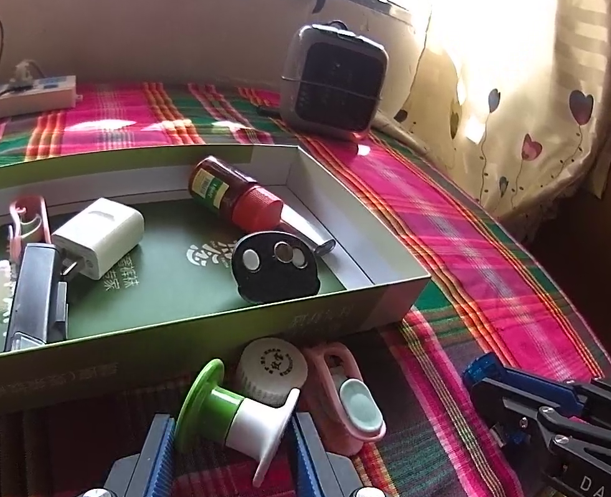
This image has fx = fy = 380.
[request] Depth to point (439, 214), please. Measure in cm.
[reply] 37.8 cm.
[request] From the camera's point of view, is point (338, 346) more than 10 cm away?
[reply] Yes.
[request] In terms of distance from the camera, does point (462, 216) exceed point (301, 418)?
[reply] Yes.
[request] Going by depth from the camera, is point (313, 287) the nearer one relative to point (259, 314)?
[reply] No.
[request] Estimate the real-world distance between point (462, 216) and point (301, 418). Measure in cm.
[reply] 35.3 cm.
